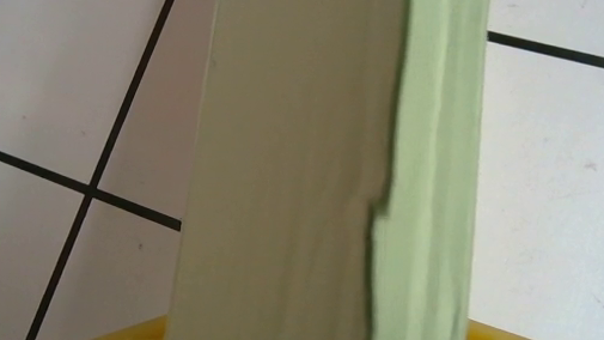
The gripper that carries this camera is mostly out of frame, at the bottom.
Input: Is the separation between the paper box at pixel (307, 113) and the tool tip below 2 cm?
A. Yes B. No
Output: B
